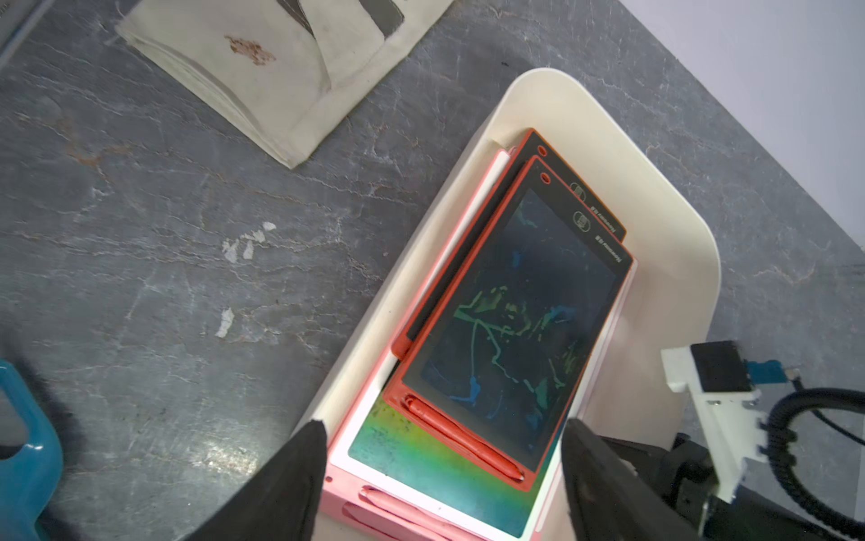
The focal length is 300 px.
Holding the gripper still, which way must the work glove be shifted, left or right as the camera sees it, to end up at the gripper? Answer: right
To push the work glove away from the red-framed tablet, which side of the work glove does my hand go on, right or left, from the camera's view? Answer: right
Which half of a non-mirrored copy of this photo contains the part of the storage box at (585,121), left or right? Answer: right
